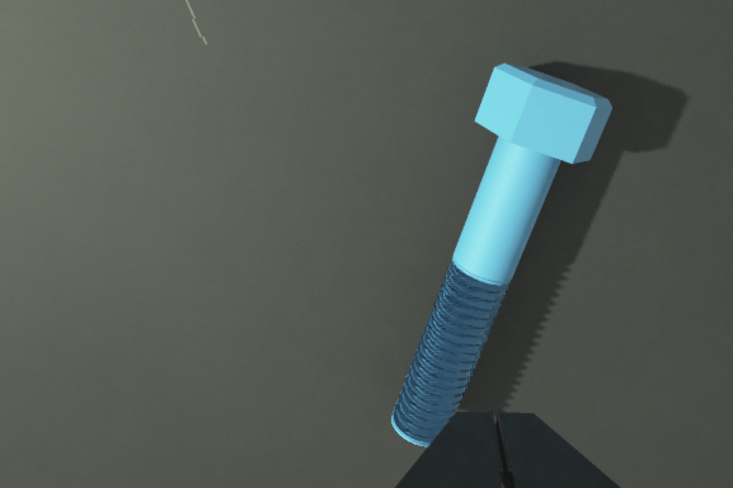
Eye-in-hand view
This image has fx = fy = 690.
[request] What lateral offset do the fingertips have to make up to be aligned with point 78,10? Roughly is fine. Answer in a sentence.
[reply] I need to move sideways to line up with point 78,10, and the move is 9 cm left.
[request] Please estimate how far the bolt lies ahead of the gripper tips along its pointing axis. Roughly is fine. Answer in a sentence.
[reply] To be level with the bolt, the gripper must still advance 5 cm.
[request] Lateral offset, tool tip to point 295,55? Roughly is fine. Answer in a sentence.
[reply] I need to move sideways to line up with point 295,55, and the move is 4 cm left.
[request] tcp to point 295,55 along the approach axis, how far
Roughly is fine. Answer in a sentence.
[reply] Measured along the approach axis, the fingertips are short of point 295,55 by 7 cm.
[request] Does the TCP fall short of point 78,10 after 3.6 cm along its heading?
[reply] yep
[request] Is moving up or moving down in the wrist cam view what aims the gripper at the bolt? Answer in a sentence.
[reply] For pointing at the bolt, the required shift in the wrist image is up.
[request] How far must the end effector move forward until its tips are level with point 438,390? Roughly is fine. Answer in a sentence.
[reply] Along the tool axis, point 438,390 sits beyond the tool tip by 5 cm.
